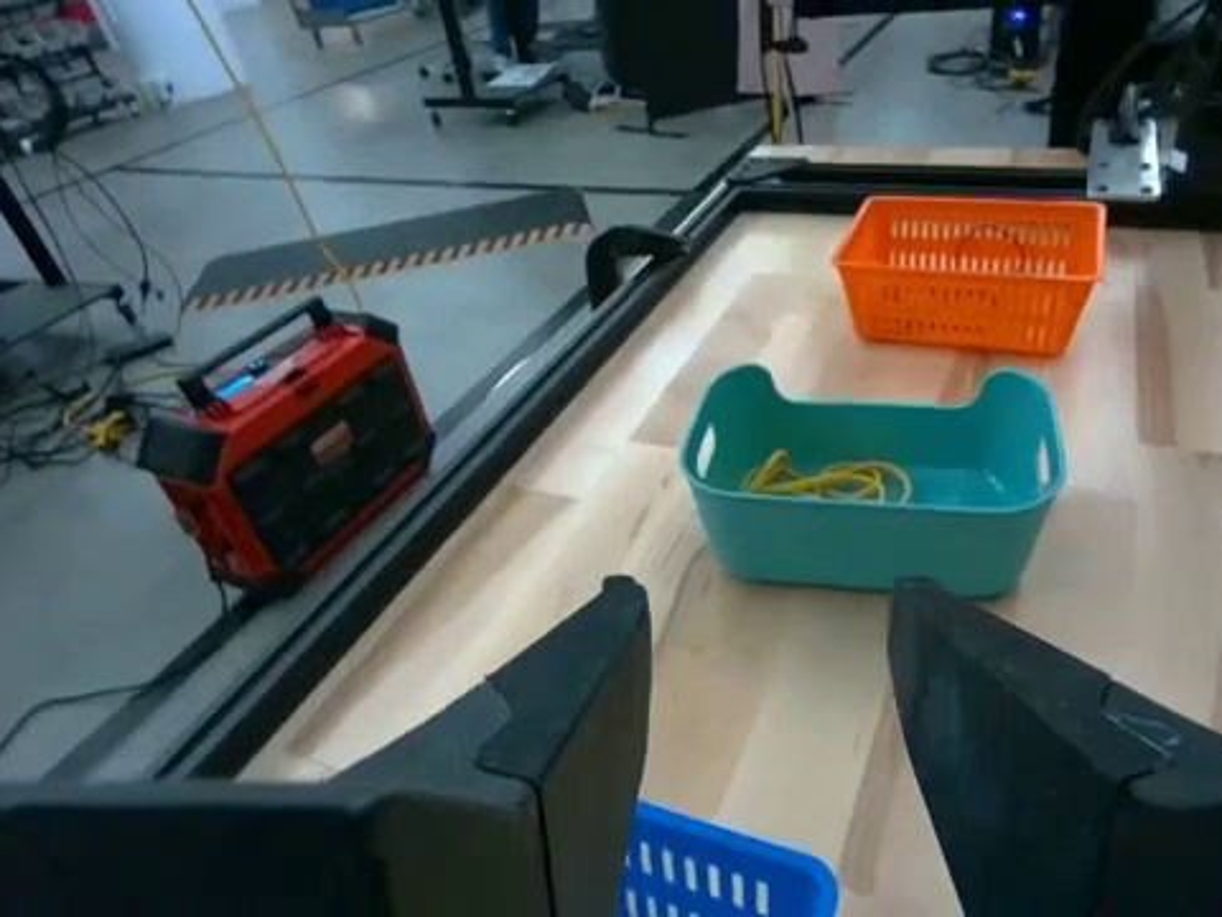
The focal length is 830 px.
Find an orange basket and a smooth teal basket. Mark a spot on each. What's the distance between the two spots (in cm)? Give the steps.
Orange basket: pixel (958, 281), depth ≈ 47.7 cm
Smooth teal basket: pixel (976, 449), depth ≈ 38.7 cm
Gap across the image ≈ 10.1 cm
Depth gap = 47.7 - 38.7 = 9.0 cm
Distance = sqrt(gap across the image^2 + depth gap^2) = sqrt(10.1^2 + 9.0^2) = 13.5 cm
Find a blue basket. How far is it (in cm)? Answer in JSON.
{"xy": [703, 869], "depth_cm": 22.6}
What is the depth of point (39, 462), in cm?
215.4
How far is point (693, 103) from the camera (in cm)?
367.9
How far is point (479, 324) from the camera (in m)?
2.52
